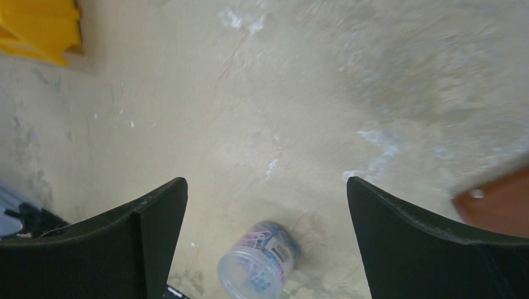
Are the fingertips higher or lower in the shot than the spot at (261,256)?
Higher.
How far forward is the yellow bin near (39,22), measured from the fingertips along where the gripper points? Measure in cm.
19.5cm.
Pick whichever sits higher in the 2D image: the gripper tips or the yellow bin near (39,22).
The yellow bin near (39,22).
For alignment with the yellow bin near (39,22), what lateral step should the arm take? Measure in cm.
Left by 23.3cm.
